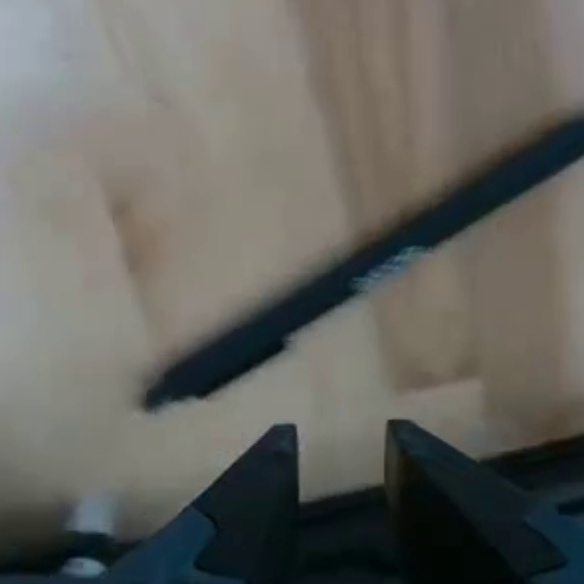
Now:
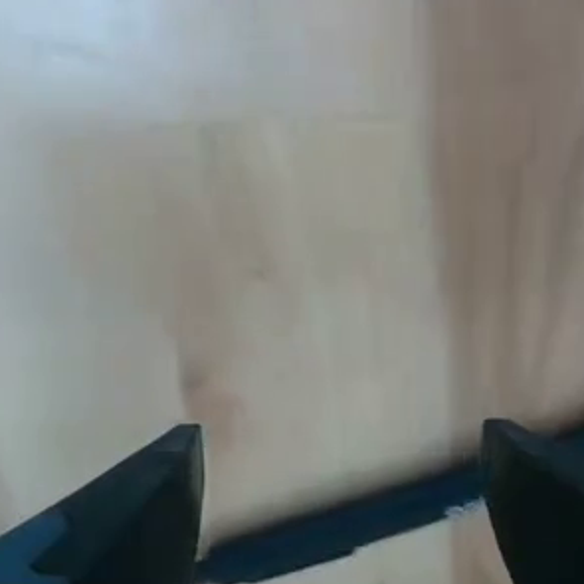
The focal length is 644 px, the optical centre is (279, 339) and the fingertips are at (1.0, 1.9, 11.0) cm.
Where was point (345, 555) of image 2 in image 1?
[279, 349]
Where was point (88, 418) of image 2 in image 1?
[32, 263]
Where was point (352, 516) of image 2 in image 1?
[279, 311]
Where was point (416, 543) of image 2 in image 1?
[342, 325]
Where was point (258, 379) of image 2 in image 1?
[172, 201]
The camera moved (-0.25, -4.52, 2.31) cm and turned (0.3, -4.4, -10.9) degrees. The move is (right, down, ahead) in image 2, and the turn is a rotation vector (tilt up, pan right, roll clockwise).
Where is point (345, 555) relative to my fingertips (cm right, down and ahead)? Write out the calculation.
Same point in image 1: (279, 349)
Lens distortion: small
Corrected for the turn = (279, 349) rotated by (-0.3, 4.4, 10.9) degrees = (326, 357)
Shift in y = 357 - 555 = -198 px
Pixels from centre = 357 - 339 = 18 px
Depth = (focal length × move down - pixels from centre × move ahead) / shift = (644 × (-4.52) - 18 × 2.31) / (-198) = (-2910.88 - 41.58) / (-198) = -2952.46 / (-198) = 14.9 cm
Right of the camera = (x - centre x) × depth / focal length = (345 - 279) × 14.9 / 644 = 1.5 cm
Down from the camera = (y - centre y) × depth / focal length = (555 - 339) × 14.9 / 644 = 5.0 cm
Offset = (right, down, depth) - fingertips = (1.5, 5.0, 14.9) - (1.0, 1.9, 11.0) = (0.5, 3.1, 3.9) cm
Between the fingers? no
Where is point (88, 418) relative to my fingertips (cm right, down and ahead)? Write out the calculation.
Same point in image 1: (32, 263)
Lens distortion: small
Corrected for the turn = (32, 263) rotated by (-0.3, 4.4, 10.9) degrees = (105, 229)
Shift in y = 229 - 418 = -189 px
Pixels from centre = 229 - 339 = -110 px
Depth = (focal length × move down - pixels from centre × move ahead) / shift = (644 × (-4.52) - (-110) × 2.31) / (-189) = (-2910.88 - (-254.1)) / (-189) = -2656.78 / (-189) = 14.1 cm
Right of the camera = (x - centre x) × depth / focal length = (88 - 279) × 14.1 / 644 = -4.2 cm
Down from the camera = (y - centre y) × depth / focal length = (418 - 339) × 14.1 / 644 = 1.7 cm
Offset = (right, down, depth) - fingertips = (-4.2, 1.7, 14.1) - (1.0, 1.9, 11.0) = (-5.2, -0.2, 3.1) cm
Between the fingers? no
